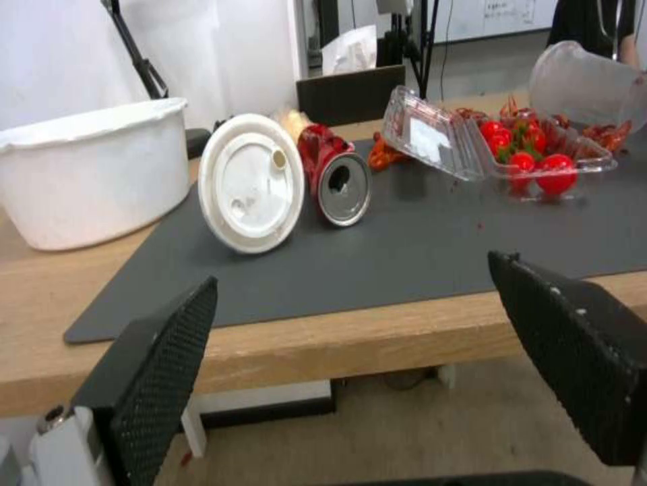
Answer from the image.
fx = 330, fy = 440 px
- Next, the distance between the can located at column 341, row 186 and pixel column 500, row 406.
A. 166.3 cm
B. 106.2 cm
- B
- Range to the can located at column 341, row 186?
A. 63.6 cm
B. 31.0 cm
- B
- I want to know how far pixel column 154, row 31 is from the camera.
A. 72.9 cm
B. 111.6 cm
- A
